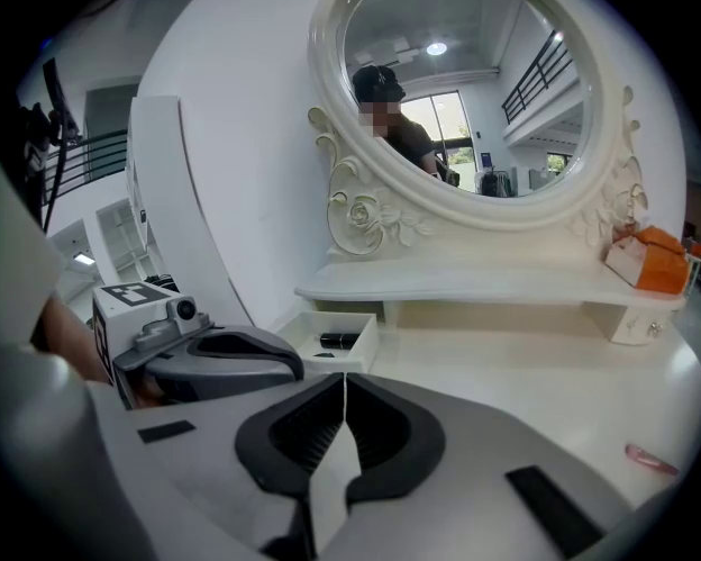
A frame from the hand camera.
How far into the scene is the surface at x=419, y=327, counting from the camera? Report lengths in inches. Roughly is fine. About 11 in
How much further from the lens than the surface at x=391, y=181 is the surface at x=210, y=302? Report lengths in inches. Roughly is fine. About 17 in
Depth of the surface at x=321, y=381 from the viewer? Report lengths in inches. Roughly is fine. About 4 in
The surface at x=427, y=231 from the surface at x=391, y=181, distance? Report lengths in inches. Roughly is fine. About 4 in
does the camera sit more than 20 in from the surface at x=465, y=315
(yes/no) No
Determine the distance from the surface at x=435, y=222 to the surface at x=210, y=302. Report lengths in inches. Roughly is fine. About 37 in
What is the distance between the camera and the surface at x=435, y=222? Report lengths in inches. Roughly is fine. About 10 in
